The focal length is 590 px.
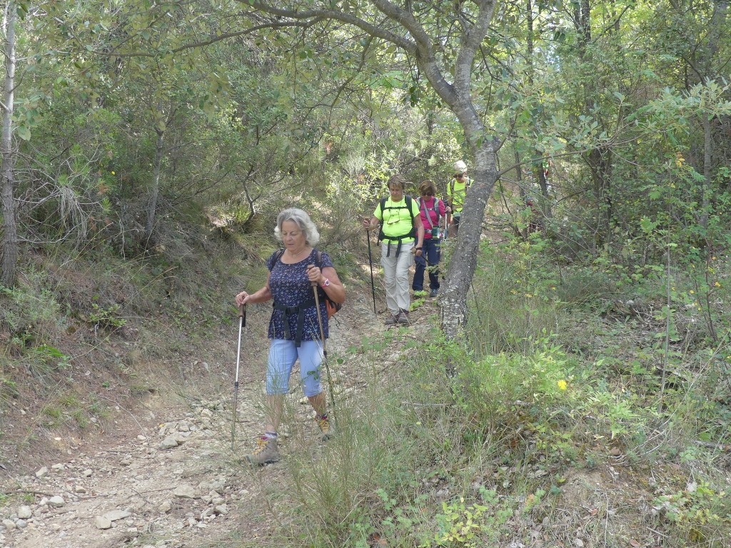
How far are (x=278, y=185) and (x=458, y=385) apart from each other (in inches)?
254

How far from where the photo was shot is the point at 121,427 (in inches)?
229

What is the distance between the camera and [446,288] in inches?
199

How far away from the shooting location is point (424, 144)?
13.4 m

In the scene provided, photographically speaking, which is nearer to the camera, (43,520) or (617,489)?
(617,489)

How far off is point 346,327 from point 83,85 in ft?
17.0

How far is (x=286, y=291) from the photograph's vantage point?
4.79 meters

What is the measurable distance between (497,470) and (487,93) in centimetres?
396

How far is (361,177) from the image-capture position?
1236cm

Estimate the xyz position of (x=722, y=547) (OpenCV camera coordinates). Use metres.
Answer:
(1.83, 1.40, 3.02)

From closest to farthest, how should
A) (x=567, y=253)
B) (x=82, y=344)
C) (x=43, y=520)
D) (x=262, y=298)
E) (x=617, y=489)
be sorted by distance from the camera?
(x=617, y=489)
(x=43, y=520)
(x=262, y=298)
(x=82, y=344)
(x=567, y=253)

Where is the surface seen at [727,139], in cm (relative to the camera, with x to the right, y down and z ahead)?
(585, -218, 956)

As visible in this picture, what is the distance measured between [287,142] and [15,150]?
2.78m

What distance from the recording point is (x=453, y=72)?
21.1 feet

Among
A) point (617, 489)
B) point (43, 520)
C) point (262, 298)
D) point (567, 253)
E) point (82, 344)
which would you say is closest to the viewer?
point (617, 489)

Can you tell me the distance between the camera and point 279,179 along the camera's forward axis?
32.3ft

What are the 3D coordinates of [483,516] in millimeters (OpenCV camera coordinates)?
(688, 1415, 3441)

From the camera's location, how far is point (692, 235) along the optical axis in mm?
7812

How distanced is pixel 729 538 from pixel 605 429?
91 cm

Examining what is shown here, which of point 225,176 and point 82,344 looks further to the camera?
point 225,176

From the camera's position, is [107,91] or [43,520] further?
[107,91]

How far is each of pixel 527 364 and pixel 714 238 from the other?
451 cm

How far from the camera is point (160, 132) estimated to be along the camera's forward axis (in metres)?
7.63
